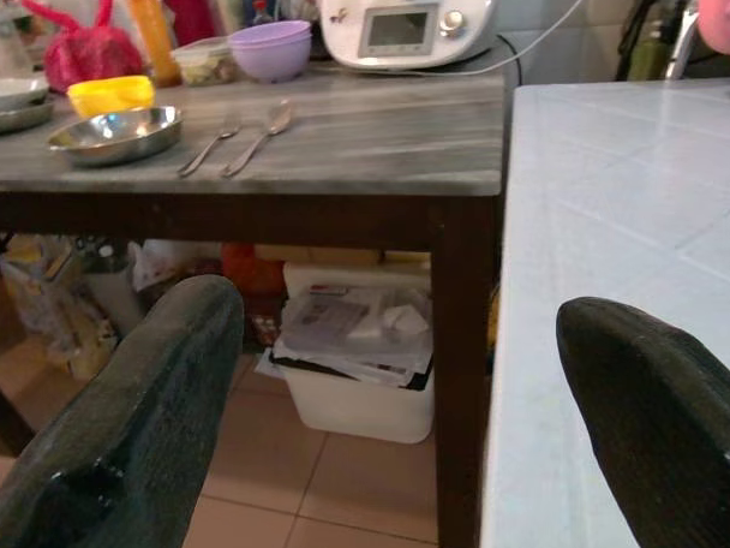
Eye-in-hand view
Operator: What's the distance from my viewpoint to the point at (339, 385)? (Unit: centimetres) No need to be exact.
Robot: About 94 cm from the camera.
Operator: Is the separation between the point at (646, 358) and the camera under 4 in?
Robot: yes
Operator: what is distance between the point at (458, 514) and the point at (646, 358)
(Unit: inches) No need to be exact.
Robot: roughly 32 in
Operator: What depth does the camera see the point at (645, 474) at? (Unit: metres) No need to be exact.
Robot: It's 0.07 m away.
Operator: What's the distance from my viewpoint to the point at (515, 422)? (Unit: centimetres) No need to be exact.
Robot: Its depth is about 20 cm.
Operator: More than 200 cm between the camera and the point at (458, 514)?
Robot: no
